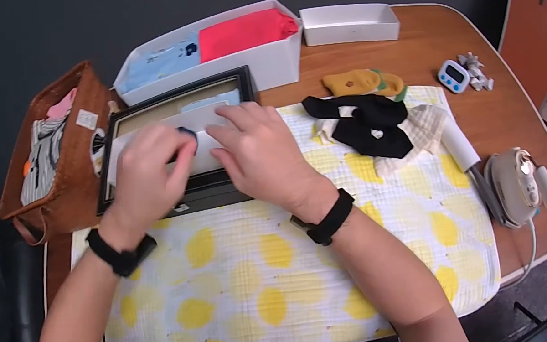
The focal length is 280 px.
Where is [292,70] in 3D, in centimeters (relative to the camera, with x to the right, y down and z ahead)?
(4.3, -21.4, 57.1)

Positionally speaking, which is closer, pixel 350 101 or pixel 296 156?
pixel 296 156

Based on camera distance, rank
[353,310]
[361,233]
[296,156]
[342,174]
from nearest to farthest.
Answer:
[361,233] < [296,156] < [353,310] < [342,174]

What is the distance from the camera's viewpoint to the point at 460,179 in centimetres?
42.3

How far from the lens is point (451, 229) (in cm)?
39.2

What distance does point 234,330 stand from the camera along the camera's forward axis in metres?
0.393

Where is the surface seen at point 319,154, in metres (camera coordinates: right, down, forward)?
(0.082, -0.030, 0.500)

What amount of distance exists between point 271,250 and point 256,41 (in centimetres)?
40.2

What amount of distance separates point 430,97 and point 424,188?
8.44 inches

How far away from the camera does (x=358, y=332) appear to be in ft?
1.191

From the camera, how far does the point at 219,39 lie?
1.869ft

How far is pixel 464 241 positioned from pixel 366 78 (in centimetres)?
35.1

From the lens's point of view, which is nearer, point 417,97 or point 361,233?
point 361,233

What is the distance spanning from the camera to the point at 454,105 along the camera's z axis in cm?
49.3

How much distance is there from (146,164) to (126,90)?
412 millimetres

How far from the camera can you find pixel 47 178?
0.480m

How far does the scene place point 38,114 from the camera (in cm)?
59.1

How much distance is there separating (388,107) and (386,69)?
0.457 ft

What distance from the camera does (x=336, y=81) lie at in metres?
0.545

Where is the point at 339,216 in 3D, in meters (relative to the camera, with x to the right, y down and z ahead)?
(0.075, 0.050, 0.308)

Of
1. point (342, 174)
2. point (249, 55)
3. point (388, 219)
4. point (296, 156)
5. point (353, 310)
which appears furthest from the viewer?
point (249, 55)

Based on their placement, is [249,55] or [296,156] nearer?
[296,156]

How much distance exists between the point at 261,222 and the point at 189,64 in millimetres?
383
